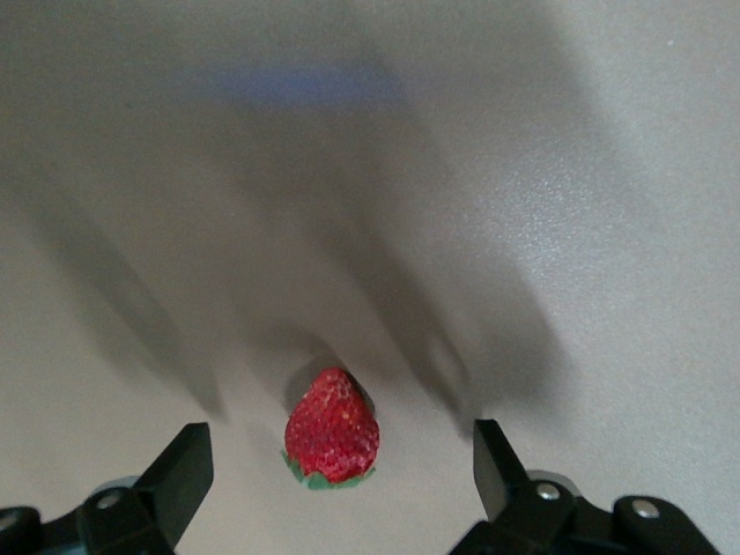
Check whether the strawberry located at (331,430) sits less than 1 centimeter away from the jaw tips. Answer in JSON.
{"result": false}

